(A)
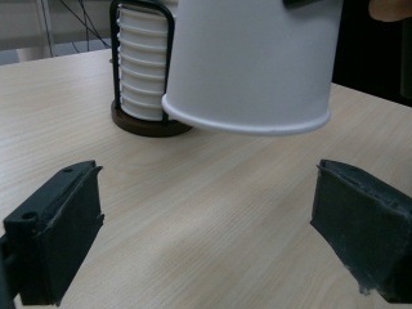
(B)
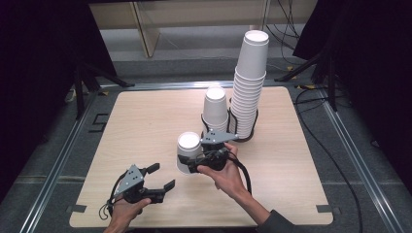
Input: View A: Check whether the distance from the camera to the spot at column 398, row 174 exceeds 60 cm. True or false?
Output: False
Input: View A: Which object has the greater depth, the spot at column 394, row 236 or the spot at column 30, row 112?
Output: The spot at column 30, row 112
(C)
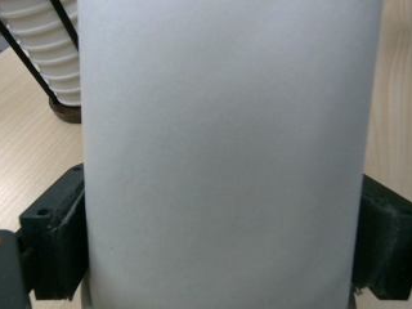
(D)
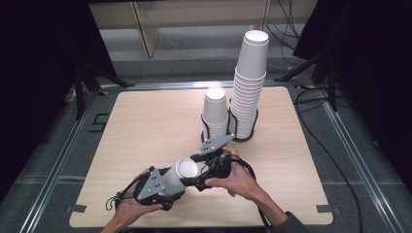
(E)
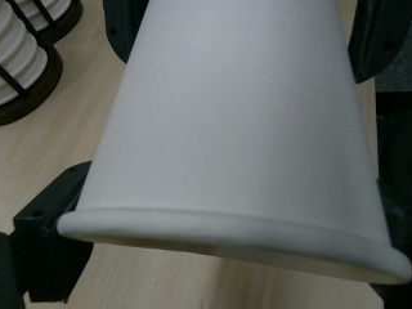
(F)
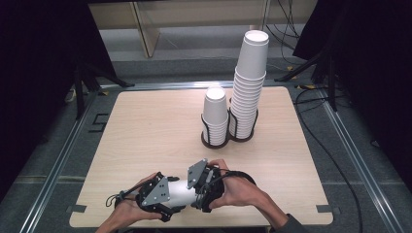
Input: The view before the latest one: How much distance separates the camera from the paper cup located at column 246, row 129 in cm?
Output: 5.5 cm
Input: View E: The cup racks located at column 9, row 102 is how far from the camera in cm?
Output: 23.8 cm
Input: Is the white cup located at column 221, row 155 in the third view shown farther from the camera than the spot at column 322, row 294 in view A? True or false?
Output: False
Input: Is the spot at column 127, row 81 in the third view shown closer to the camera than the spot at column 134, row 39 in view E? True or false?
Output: True
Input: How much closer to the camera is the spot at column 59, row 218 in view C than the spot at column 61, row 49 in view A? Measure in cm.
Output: 159.1 cm
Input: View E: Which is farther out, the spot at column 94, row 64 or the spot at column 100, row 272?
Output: The spot at column 94, row 64
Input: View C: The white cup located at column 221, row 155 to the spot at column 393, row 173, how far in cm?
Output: 17.1 cm
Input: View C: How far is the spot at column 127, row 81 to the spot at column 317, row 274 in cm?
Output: 5.9 cm
